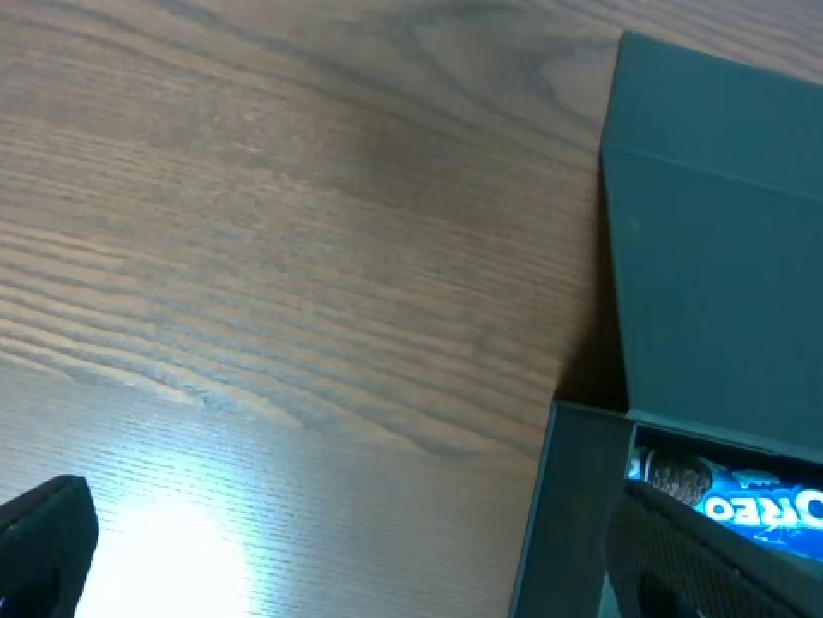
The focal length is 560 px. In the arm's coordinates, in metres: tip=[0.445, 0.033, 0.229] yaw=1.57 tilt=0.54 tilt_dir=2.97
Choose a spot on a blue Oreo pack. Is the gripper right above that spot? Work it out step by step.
Blue Oreo pack: pixel (799, 517)
Where the gripper would land: (302, 395)
Error right in the image: about 0.280 m
Error up in the image: about -0.063 m
Image right, in the arm's axes = (cos(yaw), sin(yaw)) = (cos(1.57), sin(1.57)) = (0.001, 1.000)
Image up, in the arm's axes = (-sin(yaw), cos(yaw)) = (-1.000, 0.001)
Move = error right * image right + error up * image up = 0.280 * (0.001, 1.000) + (-0.063) * (-1.000, 0.001) = (0.063, 0.280) m
Target = tip + move = (0.445, 0.033) + (0.063, 0.280) = (0.508, 0.313) m
Distance to move = sqrt(0.063^2 + 0.280^2) = 0.287 m
Lined up (within 0.02 m)? 0.287 >= 0.02, so no
